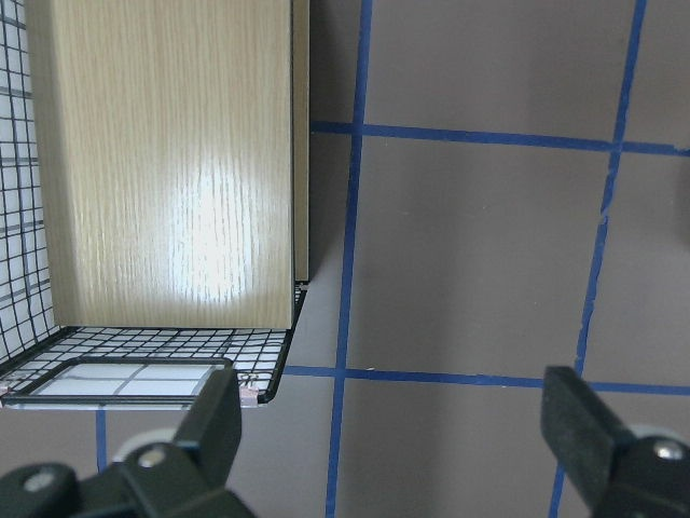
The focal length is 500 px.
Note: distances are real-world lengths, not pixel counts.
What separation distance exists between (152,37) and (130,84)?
3.9 centimetres

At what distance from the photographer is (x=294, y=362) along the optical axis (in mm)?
493

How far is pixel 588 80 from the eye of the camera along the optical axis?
1.518 ft

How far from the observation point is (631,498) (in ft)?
0.29

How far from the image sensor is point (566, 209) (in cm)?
47.8

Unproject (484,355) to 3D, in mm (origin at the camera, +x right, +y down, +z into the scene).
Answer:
(135, 94, 495)

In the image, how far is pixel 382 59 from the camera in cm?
45.7

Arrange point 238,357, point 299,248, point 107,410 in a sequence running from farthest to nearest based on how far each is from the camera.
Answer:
point 107,410 → point 299,248 → point 238,357

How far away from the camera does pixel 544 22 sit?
1.496 feet

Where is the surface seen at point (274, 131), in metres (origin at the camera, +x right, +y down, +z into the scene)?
(-0.059, -0.103, 0.398)

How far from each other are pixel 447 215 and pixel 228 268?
0.21 m

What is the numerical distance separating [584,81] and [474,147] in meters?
0.12

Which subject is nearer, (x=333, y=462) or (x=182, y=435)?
(x=182, y=435)

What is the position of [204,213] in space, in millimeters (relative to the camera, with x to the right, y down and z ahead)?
(-113, -38, 393)

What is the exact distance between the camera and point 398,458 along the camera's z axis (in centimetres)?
51.0

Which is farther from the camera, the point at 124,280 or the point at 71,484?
the point at 124,280

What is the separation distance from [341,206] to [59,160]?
23.4 cm

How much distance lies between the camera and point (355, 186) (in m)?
0.47

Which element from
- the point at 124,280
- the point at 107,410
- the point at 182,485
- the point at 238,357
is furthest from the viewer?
the point at 107,410

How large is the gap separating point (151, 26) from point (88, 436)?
39.1 centimetres

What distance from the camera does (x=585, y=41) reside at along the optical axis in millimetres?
459

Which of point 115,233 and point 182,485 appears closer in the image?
point 182,485

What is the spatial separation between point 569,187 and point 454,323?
0.17 m
